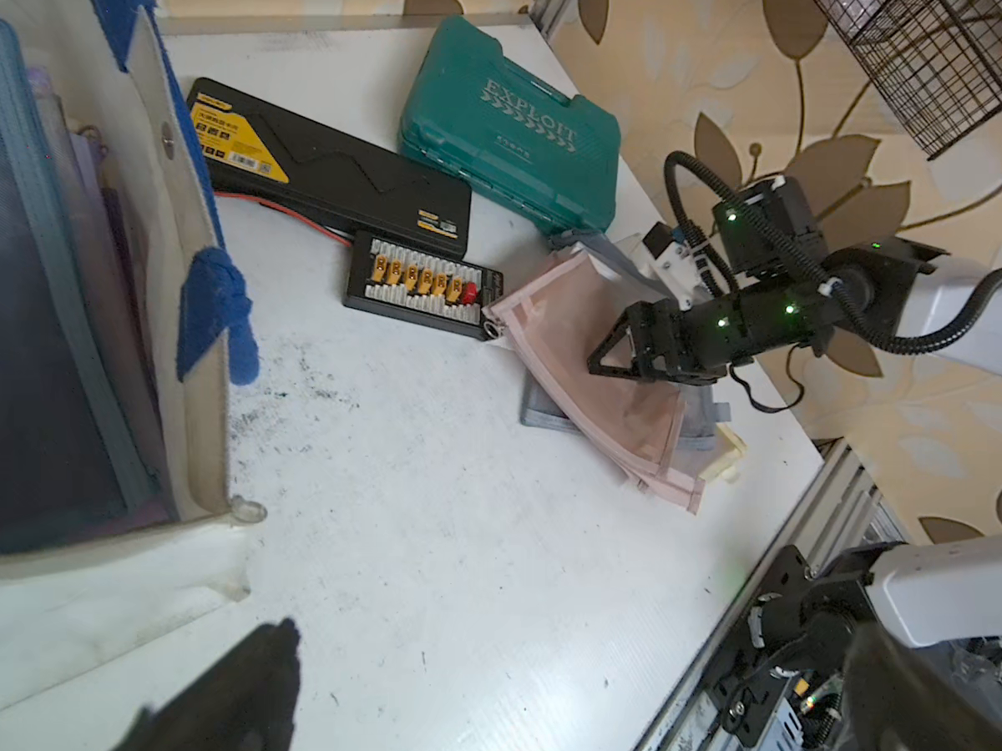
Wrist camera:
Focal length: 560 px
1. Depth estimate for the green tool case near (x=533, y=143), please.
Around 60.1cm.
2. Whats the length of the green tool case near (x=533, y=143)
Approximately 23.4cm.
